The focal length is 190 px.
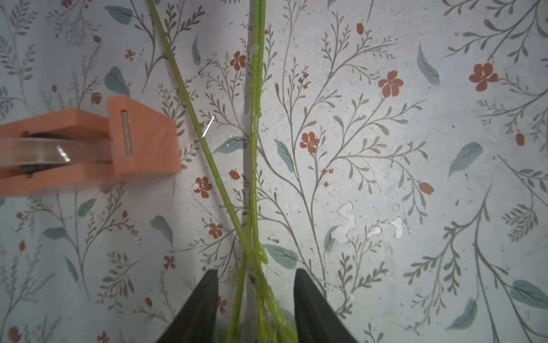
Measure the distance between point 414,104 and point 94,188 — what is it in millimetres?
277

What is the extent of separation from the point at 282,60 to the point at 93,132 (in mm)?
141

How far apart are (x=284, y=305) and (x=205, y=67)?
0.196 m

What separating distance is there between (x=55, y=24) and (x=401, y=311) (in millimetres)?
381

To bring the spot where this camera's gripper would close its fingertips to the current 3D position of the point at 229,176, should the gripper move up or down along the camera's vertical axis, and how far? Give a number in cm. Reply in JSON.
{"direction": "up", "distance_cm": 4.5}

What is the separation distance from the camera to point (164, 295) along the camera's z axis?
0.167m

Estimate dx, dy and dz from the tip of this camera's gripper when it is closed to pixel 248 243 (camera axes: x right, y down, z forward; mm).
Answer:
(-11, 6, 62)

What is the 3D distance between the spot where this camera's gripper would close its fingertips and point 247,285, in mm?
74

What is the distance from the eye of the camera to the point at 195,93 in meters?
0.165

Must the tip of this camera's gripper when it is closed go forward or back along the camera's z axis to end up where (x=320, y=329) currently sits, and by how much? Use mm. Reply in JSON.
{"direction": "back", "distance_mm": 35}

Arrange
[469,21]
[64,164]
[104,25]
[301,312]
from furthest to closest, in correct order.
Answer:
1. [104,25]
2. [469,21]
3. [64,164]
4. [301,312]

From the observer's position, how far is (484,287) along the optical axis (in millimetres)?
137

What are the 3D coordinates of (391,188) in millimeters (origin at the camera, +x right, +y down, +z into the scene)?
(99, 13, 145)

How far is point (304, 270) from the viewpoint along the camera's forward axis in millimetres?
90

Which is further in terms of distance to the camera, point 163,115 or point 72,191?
point 72,191

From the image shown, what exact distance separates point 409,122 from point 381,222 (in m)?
0.074

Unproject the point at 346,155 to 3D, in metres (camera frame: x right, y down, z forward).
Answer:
(0.067, -0.010, 0.150)

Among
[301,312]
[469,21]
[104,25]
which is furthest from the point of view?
[104,25]

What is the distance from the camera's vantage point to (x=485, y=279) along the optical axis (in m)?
0.137

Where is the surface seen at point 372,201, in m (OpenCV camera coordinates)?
(0.086, 0.023, 0.147)

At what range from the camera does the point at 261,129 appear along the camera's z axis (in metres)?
0.158

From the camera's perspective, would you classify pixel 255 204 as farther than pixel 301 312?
Yes

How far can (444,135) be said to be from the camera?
0.141 metres

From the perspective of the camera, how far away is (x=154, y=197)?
0.169 metres

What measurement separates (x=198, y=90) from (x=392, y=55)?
15.6 centimetres

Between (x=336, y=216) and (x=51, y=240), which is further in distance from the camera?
(x=51, y=240)

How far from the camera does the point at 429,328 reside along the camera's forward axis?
14.1 centimetres
